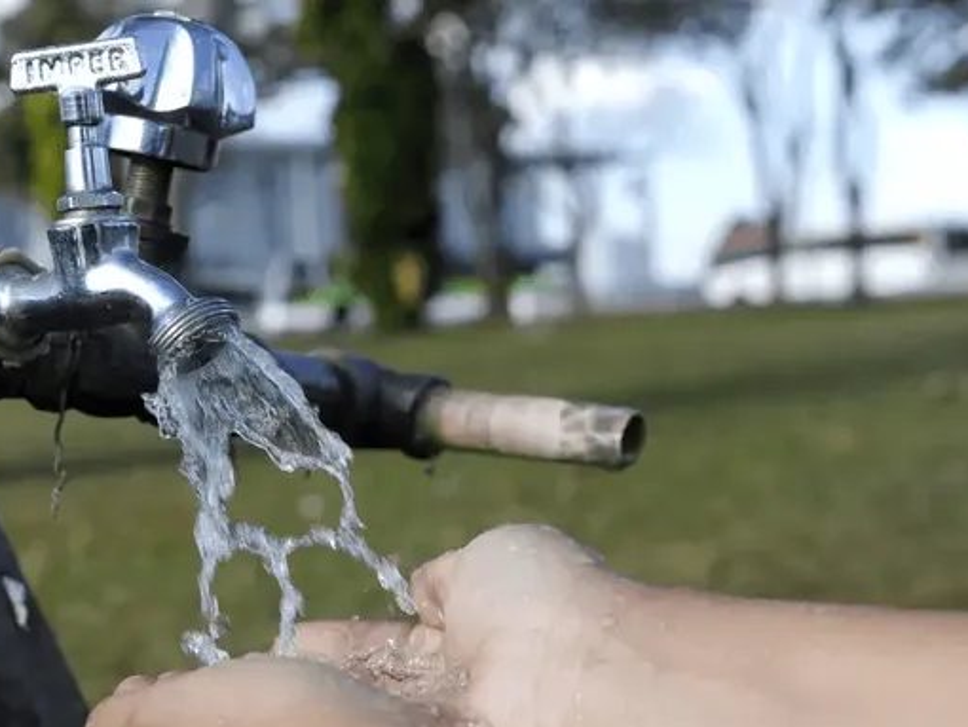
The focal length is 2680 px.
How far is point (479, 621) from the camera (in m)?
0.955
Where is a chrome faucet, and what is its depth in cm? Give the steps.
Pixel: (90, 230)
Endpoints: (71, 48), (101, 325)
Size in the image = √((101 − 71)² + (325 − 48)²) = 279 px
Actual size ≈ 9.7 cm
Depth = focal length × actual size ÷ size in the image = 2680 × 9.7 ÷ 279 = 93.2 cm
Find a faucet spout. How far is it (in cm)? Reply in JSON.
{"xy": [97, 304], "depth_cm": 93.5}
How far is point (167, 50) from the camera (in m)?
0.999
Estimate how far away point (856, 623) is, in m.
0.863
